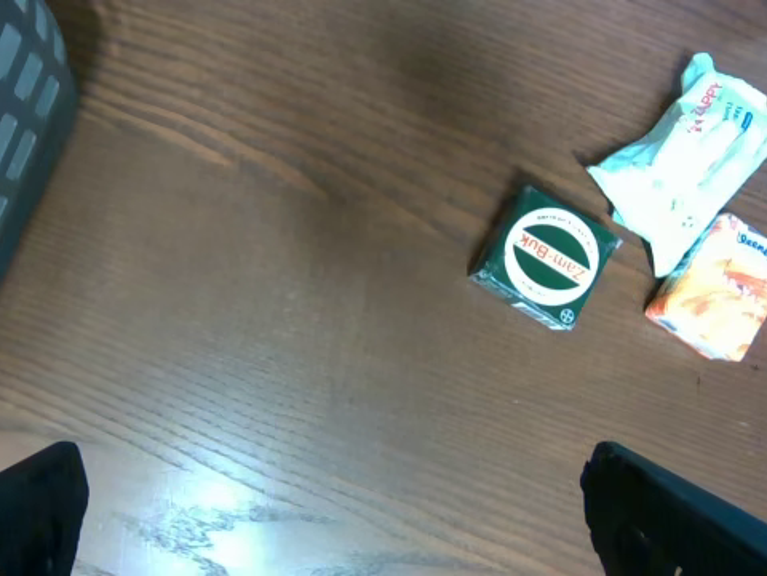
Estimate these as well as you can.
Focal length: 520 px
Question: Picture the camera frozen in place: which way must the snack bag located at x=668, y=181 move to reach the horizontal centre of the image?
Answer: left

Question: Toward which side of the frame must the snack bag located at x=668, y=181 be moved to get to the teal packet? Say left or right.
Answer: left

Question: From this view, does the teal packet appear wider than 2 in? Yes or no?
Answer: Yes.

